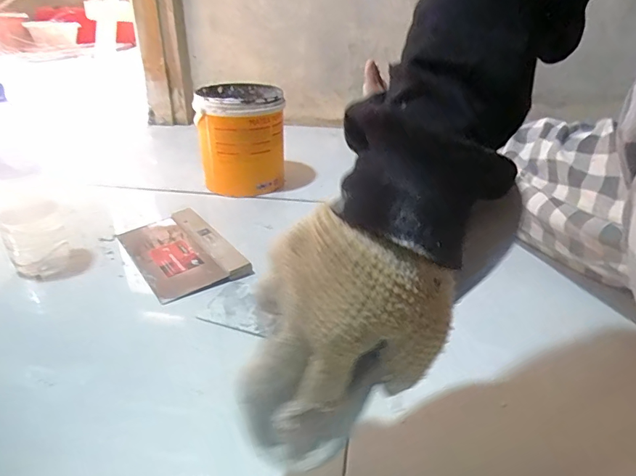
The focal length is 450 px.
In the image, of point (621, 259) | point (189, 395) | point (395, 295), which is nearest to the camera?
point (395, 295)

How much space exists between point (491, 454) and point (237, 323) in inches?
10.70

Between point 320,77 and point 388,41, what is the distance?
183 mm

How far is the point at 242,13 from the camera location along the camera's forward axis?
3.665 ft

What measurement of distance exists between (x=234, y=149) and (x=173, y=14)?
1.730 ft

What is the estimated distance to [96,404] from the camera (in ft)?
1.242

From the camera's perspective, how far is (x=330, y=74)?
109.5cm

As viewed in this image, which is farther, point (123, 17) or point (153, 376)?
point (123, 17)

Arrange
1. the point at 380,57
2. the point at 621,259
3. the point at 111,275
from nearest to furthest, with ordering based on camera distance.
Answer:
the point at 621,259
the point at 111,275
the point at 380,57

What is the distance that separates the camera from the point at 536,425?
1.236 ft

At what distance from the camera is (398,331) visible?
227 millimetres

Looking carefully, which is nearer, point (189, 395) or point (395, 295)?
point (395, 295)

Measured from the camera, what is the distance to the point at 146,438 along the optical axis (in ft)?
1.154

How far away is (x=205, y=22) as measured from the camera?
105.7 centimetres

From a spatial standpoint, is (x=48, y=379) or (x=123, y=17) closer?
(x=48, y=379)

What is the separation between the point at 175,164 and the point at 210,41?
312 millimetres

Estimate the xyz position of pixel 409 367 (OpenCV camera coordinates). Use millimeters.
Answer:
(49, 69, 239)

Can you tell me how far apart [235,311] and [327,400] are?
0.261 metres

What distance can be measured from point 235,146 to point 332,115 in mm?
473

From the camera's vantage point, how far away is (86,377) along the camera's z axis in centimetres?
41.0

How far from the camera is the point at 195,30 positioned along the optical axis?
1.044 m

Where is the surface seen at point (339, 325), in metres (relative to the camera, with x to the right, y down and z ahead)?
(0.011, 0.045, 0.227)

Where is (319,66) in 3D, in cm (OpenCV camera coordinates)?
(0.3, -41.7, 108.4)
